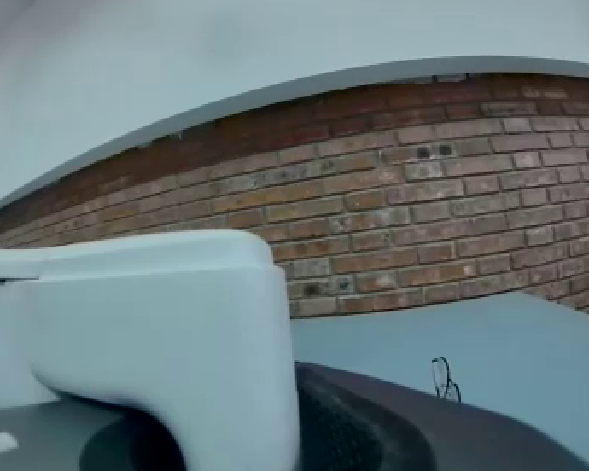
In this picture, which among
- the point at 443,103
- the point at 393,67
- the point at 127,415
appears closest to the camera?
the point at 127,415

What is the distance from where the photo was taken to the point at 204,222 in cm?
81.6

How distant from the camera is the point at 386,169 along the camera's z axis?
0.725 meters

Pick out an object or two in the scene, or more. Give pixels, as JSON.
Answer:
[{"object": "handle", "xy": [185, 372]}]

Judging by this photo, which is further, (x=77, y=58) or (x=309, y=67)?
(x=77, y=58)

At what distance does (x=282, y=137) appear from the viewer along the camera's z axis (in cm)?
77.8

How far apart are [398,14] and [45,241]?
1744 mm

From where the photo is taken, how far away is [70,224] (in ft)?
3.047

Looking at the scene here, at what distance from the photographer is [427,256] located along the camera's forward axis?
2.298ft

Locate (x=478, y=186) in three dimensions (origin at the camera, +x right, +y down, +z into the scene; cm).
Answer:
(54.4, -14.2, 67.7)

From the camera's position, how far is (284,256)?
0.770m

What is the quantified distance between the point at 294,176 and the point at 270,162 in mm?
89

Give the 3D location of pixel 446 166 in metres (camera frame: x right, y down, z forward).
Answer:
(0.447, -0.201, 0.696)

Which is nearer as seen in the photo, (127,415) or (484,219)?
(127,415)

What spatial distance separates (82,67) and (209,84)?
0.717m

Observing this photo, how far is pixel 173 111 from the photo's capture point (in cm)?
70.3

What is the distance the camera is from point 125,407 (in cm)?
5.9

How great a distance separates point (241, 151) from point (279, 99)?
20.0 cm
